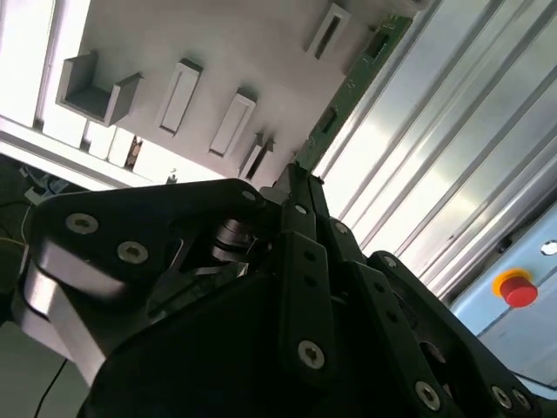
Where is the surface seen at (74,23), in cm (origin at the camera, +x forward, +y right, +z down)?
(25.4, -15.1, -13.6)

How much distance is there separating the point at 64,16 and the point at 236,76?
0.434ft

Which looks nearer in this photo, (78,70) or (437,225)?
(78,70)

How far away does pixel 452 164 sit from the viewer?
312 mm

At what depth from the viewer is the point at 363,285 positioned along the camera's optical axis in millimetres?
93

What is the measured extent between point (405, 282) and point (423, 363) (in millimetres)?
42

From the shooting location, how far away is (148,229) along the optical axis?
0.082 m

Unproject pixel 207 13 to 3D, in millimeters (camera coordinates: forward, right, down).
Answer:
(244, -50, -138)

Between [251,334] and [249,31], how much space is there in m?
0.237

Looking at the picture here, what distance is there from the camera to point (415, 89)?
280 millimetres

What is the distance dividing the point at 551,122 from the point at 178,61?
1.035 ft

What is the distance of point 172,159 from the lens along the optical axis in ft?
1.012

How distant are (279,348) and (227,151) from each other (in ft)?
0.782

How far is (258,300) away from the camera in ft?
0.267

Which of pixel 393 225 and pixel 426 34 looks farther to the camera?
pixel 393 225

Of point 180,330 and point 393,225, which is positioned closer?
point 180,330

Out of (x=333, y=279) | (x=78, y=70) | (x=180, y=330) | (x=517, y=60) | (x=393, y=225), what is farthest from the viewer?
(x=393, y=225)

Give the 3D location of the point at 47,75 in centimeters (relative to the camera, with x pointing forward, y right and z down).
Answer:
(27.2, -18.4, -10.5)

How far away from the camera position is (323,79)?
268 millimetres

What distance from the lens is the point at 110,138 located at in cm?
29.9

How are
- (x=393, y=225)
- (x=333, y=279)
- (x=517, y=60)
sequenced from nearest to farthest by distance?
(x=333, y=279)
(x=517, y=60)
(x=393, y=225)

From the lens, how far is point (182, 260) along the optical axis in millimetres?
102

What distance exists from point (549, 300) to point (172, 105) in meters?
0.417
